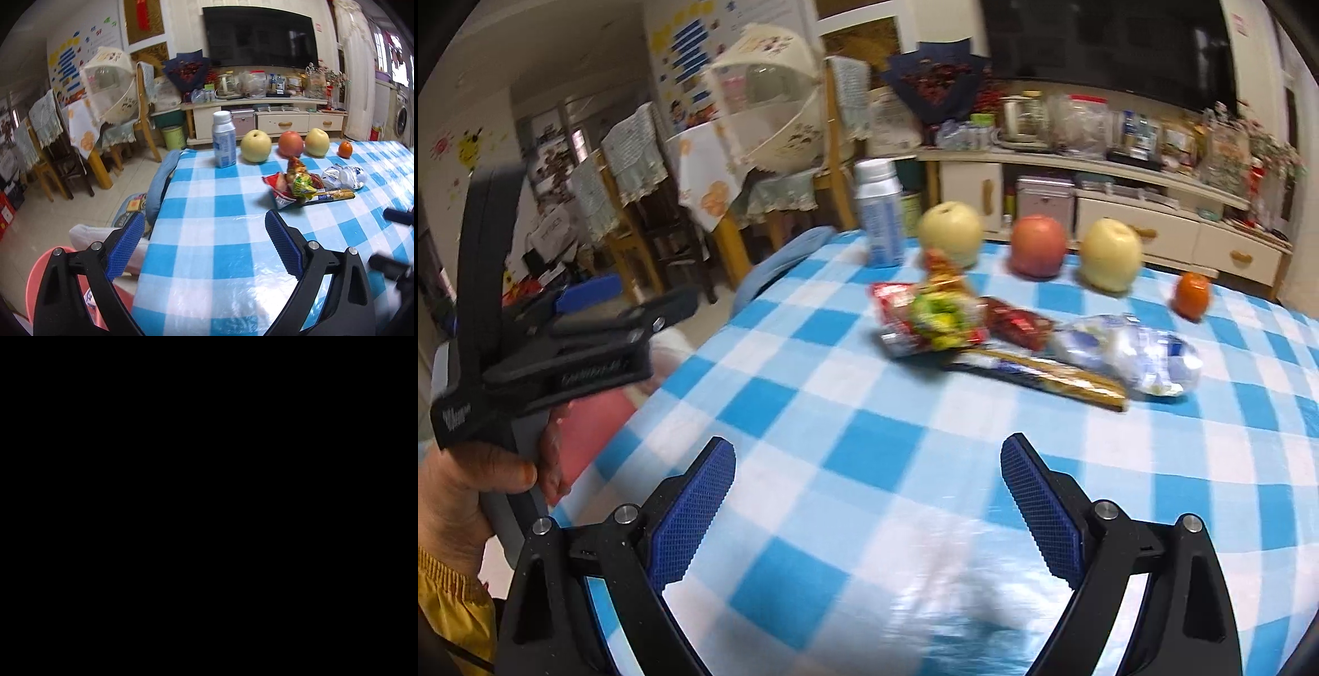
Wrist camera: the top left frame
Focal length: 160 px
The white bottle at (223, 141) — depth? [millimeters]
357 mm
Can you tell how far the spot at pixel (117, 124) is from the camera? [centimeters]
113.7 cm
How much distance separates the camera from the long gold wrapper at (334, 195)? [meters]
0.232 m
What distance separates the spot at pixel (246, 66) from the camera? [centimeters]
128.7 cm
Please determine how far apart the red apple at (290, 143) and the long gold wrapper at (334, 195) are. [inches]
7.1 in
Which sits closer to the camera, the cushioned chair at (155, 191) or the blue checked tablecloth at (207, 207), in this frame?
the blue checked tablecloth
